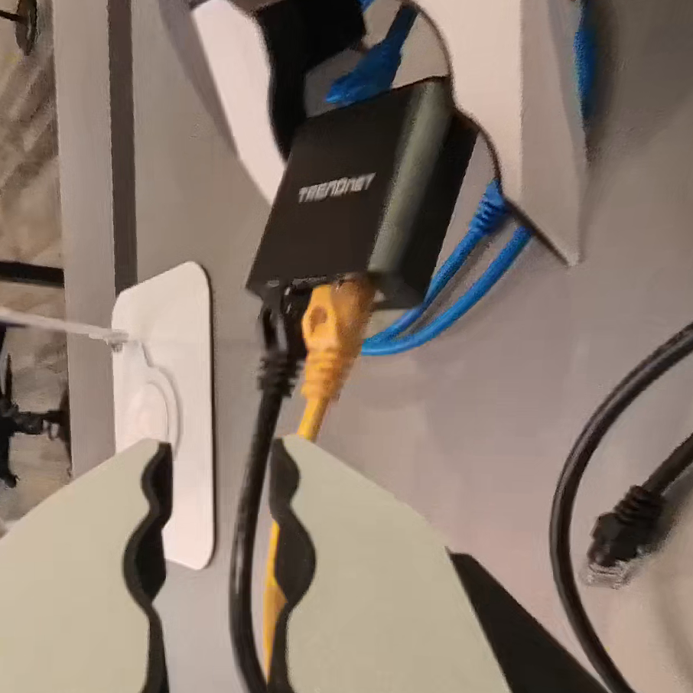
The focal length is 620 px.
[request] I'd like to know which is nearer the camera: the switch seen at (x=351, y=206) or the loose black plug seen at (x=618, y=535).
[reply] switch
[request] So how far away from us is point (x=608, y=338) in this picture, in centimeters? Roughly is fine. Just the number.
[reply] 25
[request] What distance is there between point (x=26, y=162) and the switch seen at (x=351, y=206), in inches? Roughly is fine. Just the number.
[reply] 132
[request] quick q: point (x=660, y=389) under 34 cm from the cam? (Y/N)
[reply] Y
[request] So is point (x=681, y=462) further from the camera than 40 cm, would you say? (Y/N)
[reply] N
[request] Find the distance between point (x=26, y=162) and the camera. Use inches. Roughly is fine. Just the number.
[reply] 119
